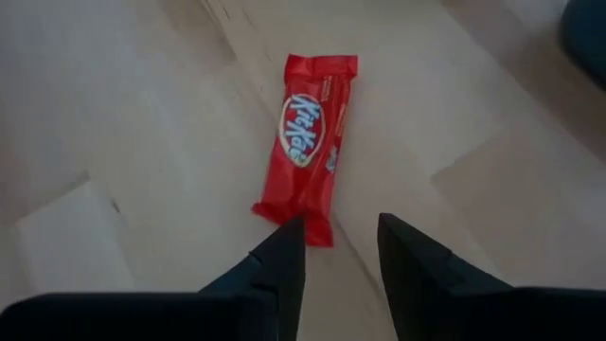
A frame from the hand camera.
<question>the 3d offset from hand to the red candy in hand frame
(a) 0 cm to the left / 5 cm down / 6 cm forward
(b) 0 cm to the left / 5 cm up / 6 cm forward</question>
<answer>b</answer>
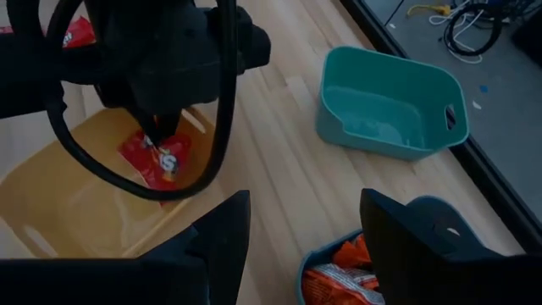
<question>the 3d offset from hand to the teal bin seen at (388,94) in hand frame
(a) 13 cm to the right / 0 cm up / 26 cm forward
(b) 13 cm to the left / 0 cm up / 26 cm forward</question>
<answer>a</answer>
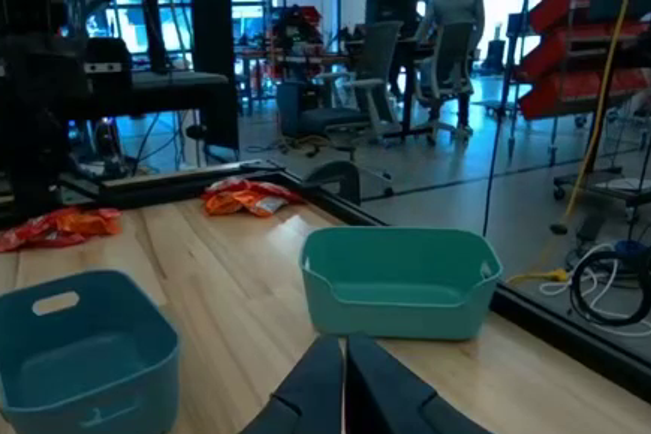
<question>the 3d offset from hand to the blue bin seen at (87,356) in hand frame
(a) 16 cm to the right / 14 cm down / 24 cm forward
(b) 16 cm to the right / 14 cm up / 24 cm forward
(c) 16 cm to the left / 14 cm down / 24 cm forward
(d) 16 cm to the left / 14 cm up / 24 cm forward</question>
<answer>c</answer>
